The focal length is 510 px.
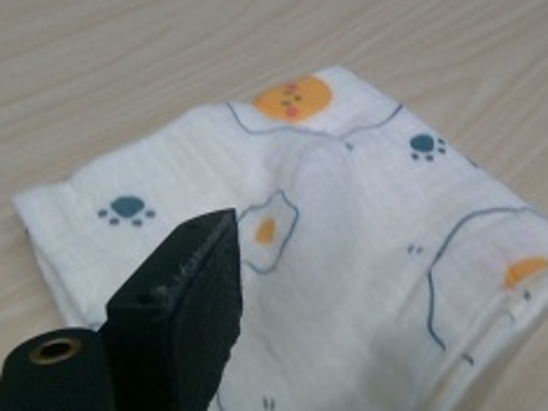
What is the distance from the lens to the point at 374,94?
0.729ft

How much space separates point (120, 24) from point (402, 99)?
0.156m

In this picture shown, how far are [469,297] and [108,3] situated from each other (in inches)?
10.01

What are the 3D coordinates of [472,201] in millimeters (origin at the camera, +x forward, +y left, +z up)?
(178, -73, 1)

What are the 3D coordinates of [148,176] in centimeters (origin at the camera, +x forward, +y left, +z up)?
(19.4, 4.5, 1.1)

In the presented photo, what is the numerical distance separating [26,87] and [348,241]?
0.176 meters

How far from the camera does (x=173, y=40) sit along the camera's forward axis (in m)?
0.274

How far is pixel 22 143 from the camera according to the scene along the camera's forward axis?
23.1 cm

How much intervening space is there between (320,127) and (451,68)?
89mm

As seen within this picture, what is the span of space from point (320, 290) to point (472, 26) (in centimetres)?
19.8

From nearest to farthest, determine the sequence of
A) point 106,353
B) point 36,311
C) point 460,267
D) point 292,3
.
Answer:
point 106,353
point 460,267
point 36,311
point 292,3

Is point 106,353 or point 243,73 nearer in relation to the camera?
point 106,353

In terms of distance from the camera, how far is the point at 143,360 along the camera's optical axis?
7.1 centimetres

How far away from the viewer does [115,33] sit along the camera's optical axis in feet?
0.917

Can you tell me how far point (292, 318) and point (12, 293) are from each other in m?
0.099

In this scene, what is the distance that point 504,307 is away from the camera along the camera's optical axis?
15.0cm

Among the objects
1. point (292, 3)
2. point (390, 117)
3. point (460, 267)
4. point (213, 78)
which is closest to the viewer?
point (460, 267)

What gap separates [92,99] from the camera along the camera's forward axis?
0.810ft

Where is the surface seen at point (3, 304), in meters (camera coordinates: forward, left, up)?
(0.183, 0.088, -0.033)

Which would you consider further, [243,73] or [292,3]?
[292,3]

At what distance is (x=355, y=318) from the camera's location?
14.9cm

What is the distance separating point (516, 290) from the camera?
0.152 m

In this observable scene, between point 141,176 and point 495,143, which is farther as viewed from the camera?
point 495,143
